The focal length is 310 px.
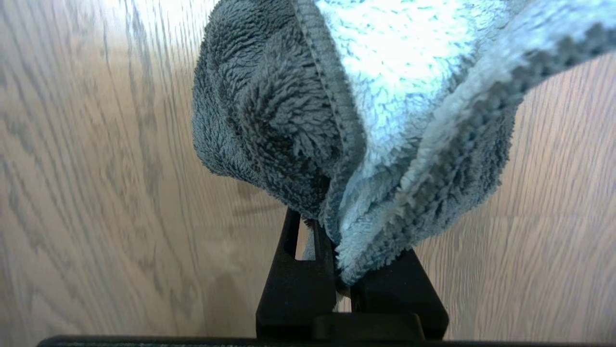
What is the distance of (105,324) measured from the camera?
0.440 metres

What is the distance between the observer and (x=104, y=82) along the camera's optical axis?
345 mm

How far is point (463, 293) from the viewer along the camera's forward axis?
0.413 metres

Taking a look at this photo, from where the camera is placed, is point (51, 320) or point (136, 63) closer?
point (136, 63)

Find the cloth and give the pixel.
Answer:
[346,120]

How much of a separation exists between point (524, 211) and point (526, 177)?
0.046 meters

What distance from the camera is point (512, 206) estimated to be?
1.239 ft

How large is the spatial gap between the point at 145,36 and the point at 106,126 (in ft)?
0.377

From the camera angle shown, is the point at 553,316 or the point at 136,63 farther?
the point at 553,316

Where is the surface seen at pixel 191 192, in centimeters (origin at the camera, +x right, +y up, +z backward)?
(-14.6, -2.0, -38.2)

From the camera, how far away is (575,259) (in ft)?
1.332

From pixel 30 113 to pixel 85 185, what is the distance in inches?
3.93

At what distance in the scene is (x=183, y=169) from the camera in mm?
373

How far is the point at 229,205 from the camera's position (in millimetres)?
385

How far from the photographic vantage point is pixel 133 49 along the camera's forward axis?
0.334 m

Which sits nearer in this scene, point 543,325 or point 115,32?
point 115,32

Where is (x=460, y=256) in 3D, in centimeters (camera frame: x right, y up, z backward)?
(19.3, -10.2, -39.6)

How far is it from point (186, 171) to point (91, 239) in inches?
6.56
